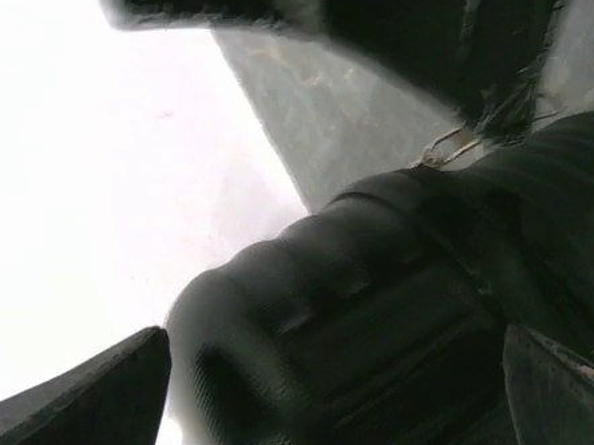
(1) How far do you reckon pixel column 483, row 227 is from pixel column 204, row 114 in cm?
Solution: 51 cm
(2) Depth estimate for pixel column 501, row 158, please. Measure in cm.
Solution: 21 cm
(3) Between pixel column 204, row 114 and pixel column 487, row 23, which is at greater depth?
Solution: Pixel column 204, row 114
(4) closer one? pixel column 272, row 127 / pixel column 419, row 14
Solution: Pixel column 419, row 14
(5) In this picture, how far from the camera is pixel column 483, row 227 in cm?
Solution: 18 cm
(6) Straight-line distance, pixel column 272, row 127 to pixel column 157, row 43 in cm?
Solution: 16 cm
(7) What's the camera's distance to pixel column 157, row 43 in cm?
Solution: 65 cm
